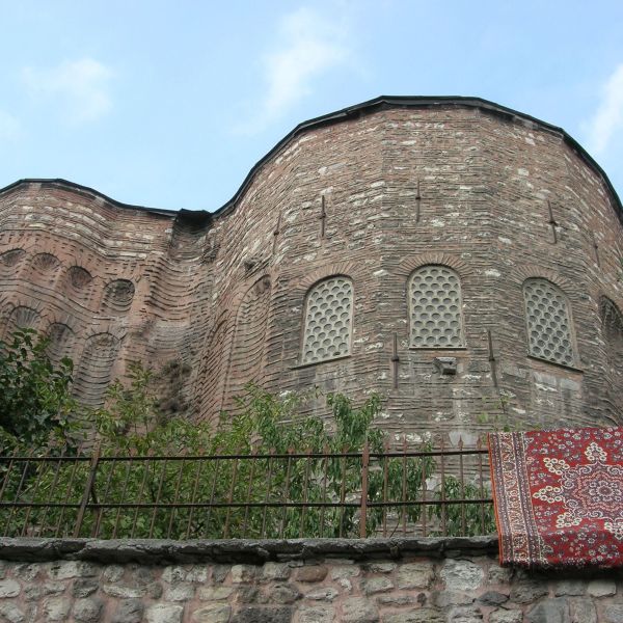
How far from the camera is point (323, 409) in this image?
1164cm

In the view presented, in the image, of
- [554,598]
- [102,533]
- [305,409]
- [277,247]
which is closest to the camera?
[554,598]

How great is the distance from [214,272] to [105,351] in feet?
8.38

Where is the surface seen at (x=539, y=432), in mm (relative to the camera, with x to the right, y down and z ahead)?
(1728, 917, 6816)

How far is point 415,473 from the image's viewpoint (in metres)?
8.03

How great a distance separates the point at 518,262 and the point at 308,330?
3239 mm

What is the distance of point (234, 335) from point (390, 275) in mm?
2903

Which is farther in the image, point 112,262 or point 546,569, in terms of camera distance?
point 112,262

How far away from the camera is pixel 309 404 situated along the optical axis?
38.8 ft

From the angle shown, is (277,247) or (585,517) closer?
(585,517)

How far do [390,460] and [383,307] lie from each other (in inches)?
158

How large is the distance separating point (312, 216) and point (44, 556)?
8.72m

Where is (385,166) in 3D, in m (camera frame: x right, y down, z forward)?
(1.19, -2.32, 14.40)

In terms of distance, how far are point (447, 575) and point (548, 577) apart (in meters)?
0.66

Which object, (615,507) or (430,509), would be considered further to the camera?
(430,509)

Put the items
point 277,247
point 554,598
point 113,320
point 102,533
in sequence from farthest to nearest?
point 113,320 → point 277,247 → point 102,533 → point 554,598

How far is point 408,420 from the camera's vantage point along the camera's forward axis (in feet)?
36.4

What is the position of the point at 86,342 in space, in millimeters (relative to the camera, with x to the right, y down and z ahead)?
(-4150, 566, 16594)

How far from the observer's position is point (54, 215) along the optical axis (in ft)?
59.1

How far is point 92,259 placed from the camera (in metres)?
17.8

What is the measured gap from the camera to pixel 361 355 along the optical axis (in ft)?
39.3

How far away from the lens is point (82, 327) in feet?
55.1

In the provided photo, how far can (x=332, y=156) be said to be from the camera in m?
15.2
